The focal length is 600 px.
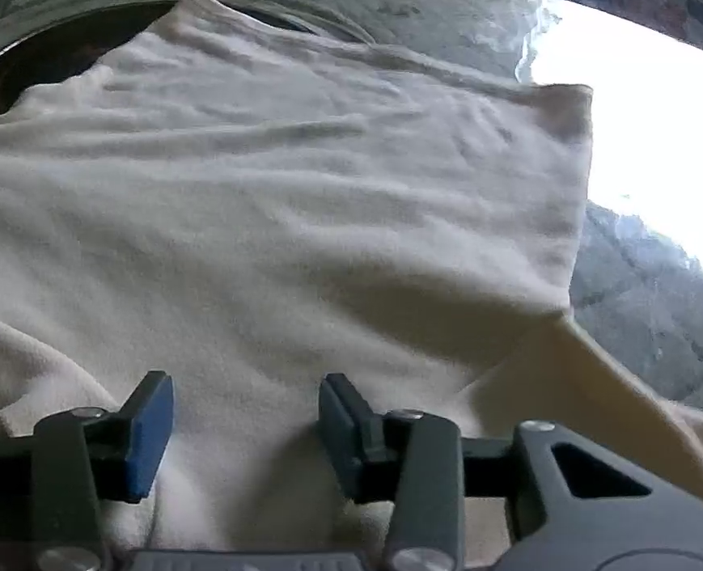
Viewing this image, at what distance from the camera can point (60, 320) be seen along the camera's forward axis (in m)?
0.176

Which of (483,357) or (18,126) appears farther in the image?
(18,126)

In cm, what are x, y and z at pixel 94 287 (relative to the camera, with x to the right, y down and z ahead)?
(-8.6, 0.1, 18.9)

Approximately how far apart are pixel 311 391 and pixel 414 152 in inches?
5.57

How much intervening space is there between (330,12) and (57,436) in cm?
39.7

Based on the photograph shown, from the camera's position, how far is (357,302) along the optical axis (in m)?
0.201

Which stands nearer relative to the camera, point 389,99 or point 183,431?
point 183,431

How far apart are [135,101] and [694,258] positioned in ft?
0.957

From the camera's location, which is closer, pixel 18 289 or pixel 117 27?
pixel 18 289

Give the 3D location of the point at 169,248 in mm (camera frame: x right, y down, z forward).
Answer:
(-65, -13, 209)

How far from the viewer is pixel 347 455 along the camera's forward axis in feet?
0.338

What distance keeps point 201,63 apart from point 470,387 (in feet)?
0.826

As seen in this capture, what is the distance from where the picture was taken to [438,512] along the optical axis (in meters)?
0.072

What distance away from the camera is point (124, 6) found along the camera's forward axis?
1.326ft

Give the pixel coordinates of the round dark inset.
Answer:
[34, 70]

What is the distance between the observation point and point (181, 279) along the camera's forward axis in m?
0.199

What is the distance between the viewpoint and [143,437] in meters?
0.099

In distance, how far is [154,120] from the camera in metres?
0.278
